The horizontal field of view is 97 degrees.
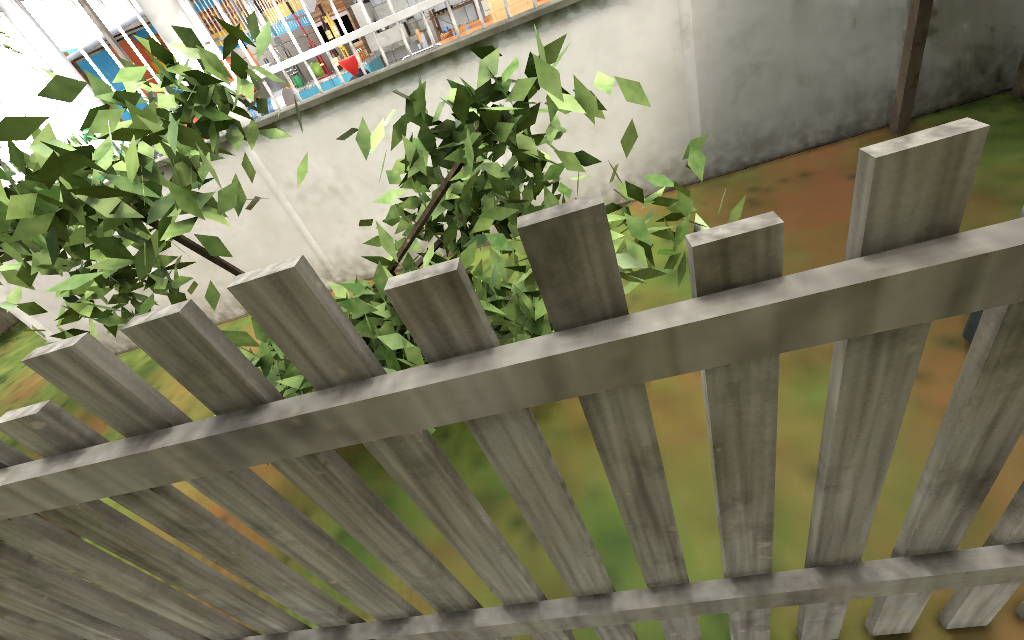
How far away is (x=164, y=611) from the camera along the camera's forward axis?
0.871 metres

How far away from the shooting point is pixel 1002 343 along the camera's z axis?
43.3cm

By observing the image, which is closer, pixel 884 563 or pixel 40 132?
pixel 884 563

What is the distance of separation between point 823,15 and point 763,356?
7.987 feet

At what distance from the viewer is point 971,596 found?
0.791m

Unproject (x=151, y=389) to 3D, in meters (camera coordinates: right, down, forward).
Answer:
(-0.401, 0.077, 0.509)

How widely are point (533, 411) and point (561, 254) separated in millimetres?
1331

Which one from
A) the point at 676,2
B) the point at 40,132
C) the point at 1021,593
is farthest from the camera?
the point at 676,2

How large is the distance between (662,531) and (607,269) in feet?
1.524

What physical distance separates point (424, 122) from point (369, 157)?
4.865 ft

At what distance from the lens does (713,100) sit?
2.257m

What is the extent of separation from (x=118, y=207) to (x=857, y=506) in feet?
4.753

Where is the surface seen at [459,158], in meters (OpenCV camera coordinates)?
(-0.136, -0.419, 1.189)

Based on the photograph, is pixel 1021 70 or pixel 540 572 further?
pixel 1021 70

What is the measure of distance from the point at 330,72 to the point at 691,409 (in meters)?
5.748

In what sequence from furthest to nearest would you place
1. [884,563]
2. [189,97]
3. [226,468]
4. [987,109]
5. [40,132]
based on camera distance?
1. [987,109]
2. [189,97]
3. [40,132]
4. [884,563]
5. [226,468]

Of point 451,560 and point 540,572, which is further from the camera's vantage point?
point 451,560

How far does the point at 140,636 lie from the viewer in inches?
39.73

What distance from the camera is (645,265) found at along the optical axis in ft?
4.188

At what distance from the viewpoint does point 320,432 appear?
47.9cm

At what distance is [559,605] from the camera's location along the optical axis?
0.807 meters

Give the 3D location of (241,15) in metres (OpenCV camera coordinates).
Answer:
(-4.043, -4.551, 6.846)

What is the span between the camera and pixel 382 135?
129.6cm
